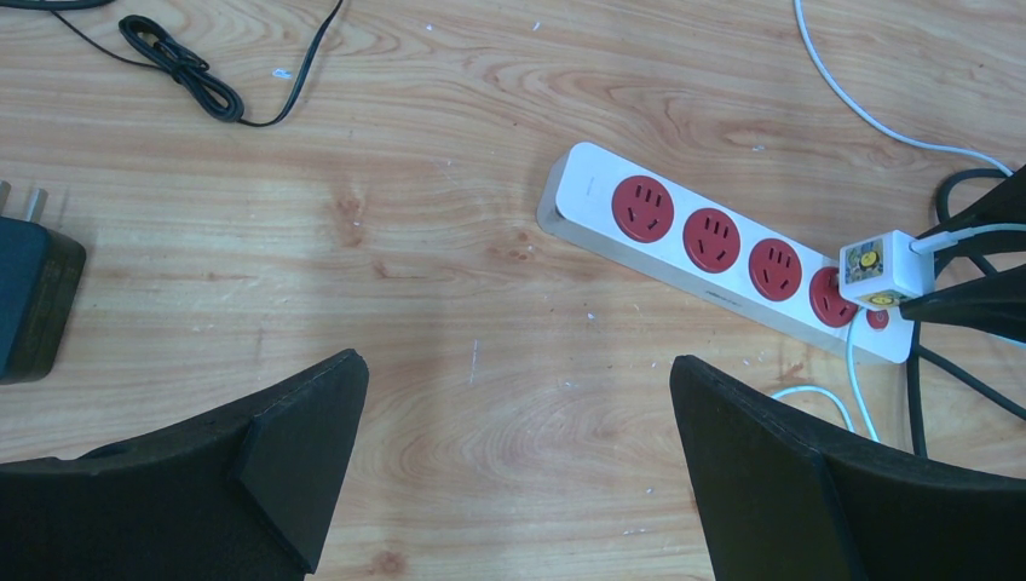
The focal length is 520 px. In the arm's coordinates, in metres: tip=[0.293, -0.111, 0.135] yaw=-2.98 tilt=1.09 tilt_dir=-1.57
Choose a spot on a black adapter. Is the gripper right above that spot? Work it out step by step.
Black adapter: pixel (29, 297)
Going straight down, the gripper lands at: (450, 376)
Offset right in the picture ≈ -0.166 m
Offset up in the picture ≈ 0.023 m
Picture right, in the arm's axes = (cos(yaw), sin(yaw)) = (cos(-2.98), sin(-2.98)) = (-0.987, -0.161)
Picture up, in the arm's axes = (-sin(yaw), cos(yaw)) = (0.161, -0.987)
Move = offset right * picture right + offset up * picture up = -0.166 * (-0.987, -0.161) + 0.023 * (0.161, -0.987) = (0.168, 0.004) m
New position = tip + move = (0.293, -0.111) + (0.168, 0.004) = (0.461, -0.107) m
Distance to move = sqrt(0.168^2 + 0.004^2) = 0.168 m
Lined up (within 0.02 m)? 0.168 >= 0.02, so no
